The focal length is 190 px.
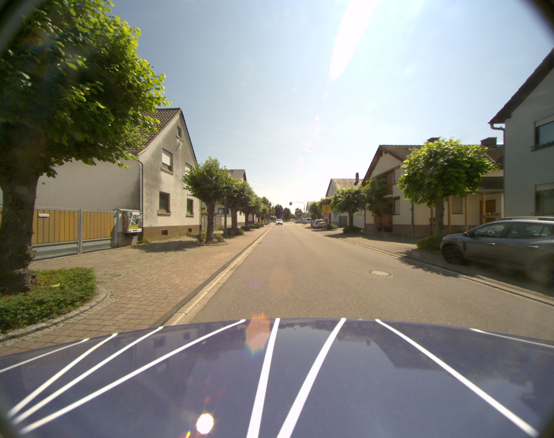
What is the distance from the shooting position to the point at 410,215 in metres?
15.8

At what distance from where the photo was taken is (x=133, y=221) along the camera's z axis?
953 cm

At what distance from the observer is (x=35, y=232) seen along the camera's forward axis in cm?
601

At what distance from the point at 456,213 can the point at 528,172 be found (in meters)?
7.72

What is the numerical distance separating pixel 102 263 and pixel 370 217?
23314mm

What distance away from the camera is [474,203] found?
15079 mm

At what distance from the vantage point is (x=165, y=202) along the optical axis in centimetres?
1320

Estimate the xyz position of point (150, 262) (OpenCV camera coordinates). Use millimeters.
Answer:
(-4654, 1517, 7116)

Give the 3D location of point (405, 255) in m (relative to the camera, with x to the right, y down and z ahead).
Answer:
(6.14, 1.65, 9.38)

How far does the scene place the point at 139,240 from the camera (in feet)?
33.9

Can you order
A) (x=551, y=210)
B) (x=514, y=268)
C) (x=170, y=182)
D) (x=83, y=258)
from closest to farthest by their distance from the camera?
(x=514, y=268) → (x=83, y=258) → (x=551, y=210) → (x=170, y=182)

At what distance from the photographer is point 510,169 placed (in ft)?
29.2

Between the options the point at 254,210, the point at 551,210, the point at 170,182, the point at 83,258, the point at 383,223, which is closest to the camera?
the point at 83,258

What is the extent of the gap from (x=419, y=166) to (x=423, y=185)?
897 millimetres

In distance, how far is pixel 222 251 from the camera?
390 inches

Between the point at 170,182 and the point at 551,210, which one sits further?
the point at 170,182

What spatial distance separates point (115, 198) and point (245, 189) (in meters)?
9.31

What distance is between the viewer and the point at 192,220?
16.5m

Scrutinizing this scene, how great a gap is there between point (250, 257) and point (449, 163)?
9.02 meters

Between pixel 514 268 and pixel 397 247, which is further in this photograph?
pixel 397 247

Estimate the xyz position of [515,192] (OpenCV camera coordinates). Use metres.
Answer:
(10.64, -1.29, 8.71)

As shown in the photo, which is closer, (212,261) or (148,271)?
(148,271)

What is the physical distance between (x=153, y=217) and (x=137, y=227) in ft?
5.71
